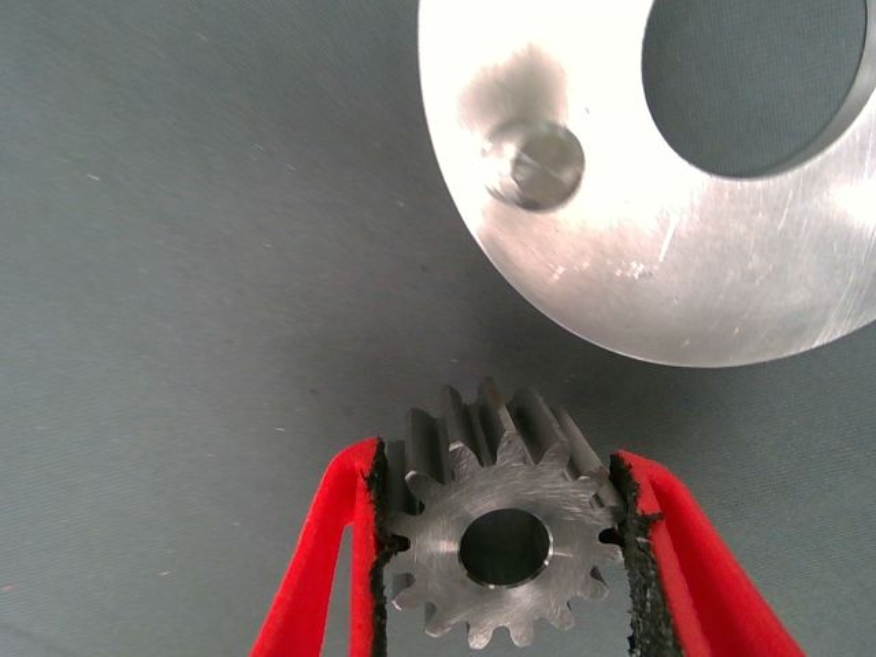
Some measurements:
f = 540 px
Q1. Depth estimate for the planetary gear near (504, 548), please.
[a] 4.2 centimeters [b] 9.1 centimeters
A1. [b]

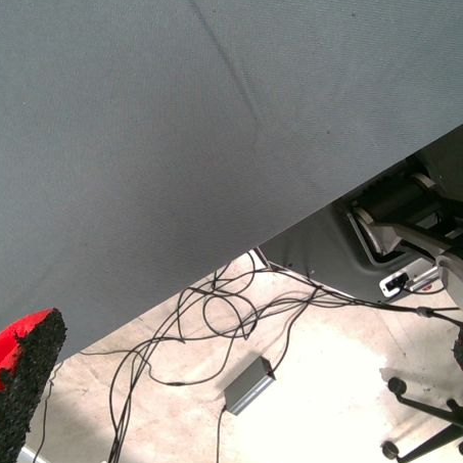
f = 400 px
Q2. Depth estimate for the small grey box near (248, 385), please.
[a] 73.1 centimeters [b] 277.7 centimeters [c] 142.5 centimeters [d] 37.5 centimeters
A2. [c]

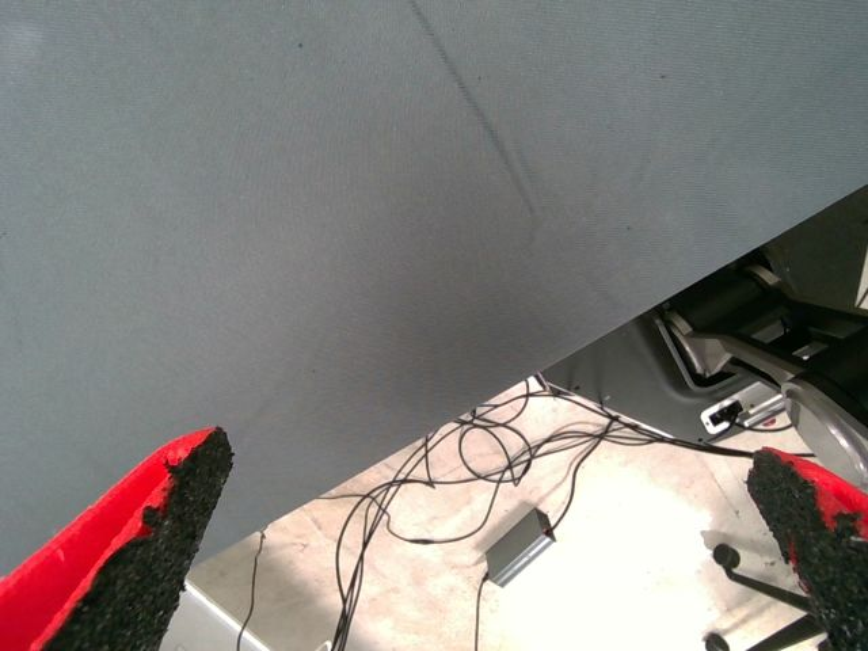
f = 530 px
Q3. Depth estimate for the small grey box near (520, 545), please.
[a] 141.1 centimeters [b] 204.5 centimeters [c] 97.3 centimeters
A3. [a]

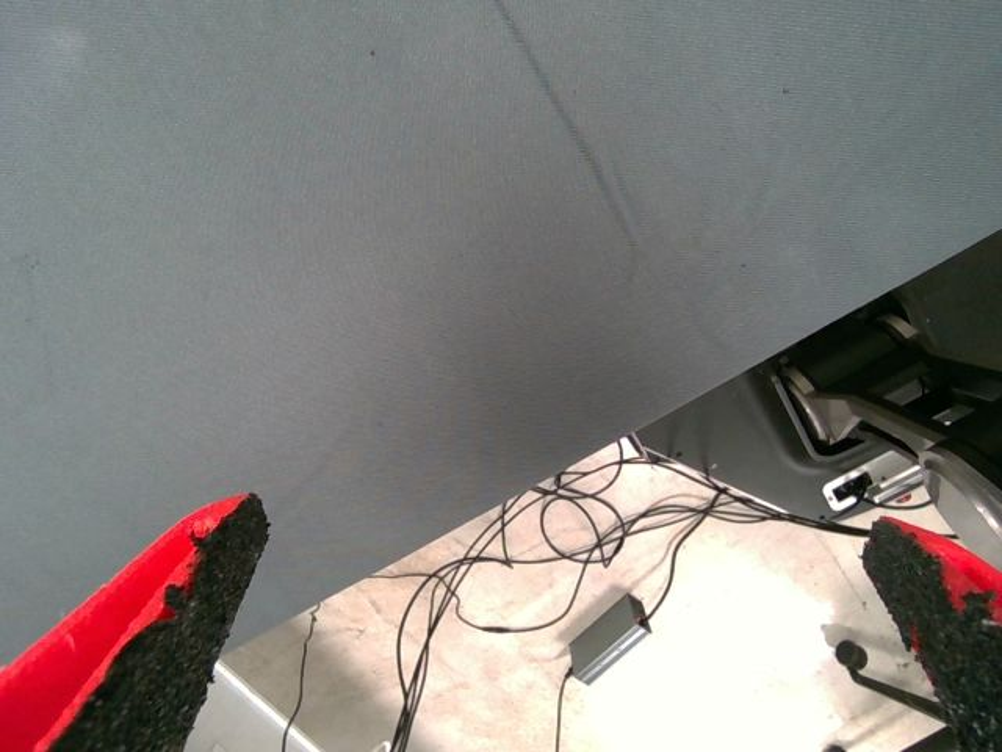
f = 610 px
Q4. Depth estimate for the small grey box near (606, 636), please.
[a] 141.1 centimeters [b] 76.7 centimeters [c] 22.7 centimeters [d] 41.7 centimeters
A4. [a]

